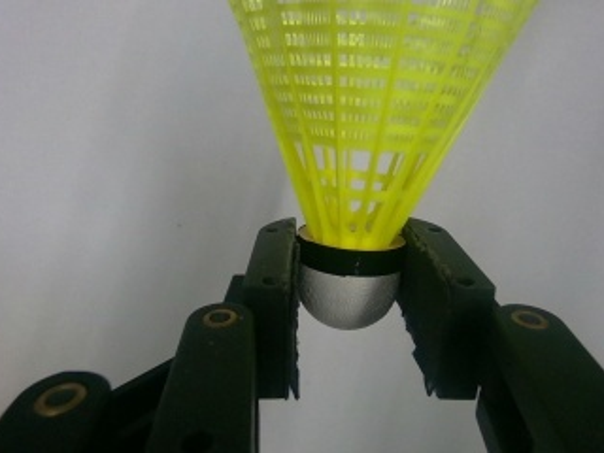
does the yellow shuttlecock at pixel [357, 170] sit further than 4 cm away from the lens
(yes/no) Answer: Yes.
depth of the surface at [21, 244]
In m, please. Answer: 0.23
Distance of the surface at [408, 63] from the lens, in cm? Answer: 6
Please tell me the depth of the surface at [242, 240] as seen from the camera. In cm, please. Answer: 22
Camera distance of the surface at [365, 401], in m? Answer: 0.21
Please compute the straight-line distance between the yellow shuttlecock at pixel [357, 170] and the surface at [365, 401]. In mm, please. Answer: 174
